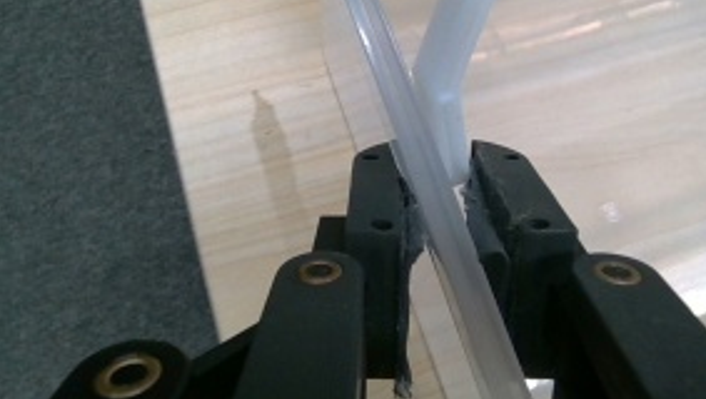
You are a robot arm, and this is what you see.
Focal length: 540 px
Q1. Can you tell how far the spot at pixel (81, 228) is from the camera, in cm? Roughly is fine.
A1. ~81 cm

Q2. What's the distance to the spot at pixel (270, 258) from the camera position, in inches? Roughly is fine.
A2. ~7 in

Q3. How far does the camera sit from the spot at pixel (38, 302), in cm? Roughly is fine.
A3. ~79 cm

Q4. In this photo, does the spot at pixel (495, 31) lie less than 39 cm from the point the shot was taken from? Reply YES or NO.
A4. YES

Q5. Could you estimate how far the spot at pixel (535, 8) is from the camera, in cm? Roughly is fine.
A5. ~19 cm

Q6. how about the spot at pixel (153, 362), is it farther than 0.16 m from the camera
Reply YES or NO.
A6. NO

